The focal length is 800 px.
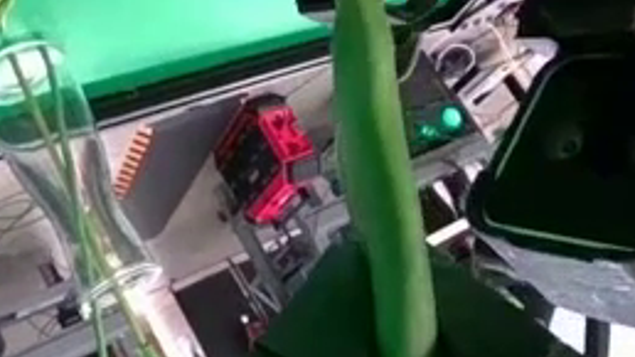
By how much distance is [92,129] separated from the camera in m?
0.44

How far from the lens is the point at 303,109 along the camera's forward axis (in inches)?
160.28

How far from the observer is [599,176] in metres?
0.16

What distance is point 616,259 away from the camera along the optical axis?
14.7 centimetres

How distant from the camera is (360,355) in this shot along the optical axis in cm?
7.3

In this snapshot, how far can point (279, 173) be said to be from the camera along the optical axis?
370.2cm

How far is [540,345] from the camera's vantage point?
7.4cm

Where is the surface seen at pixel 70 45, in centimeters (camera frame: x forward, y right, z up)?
(45.7, -14.5, 7.8)

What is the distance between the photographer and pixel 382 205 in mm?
89

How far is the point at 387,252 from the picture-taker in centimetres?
8.6

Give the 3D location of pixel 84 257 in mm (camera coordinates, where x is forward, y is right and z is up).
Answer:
(411, -121, -41)

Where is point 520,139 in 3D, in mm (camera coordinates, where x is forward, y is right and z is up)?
(172, 44, 9)
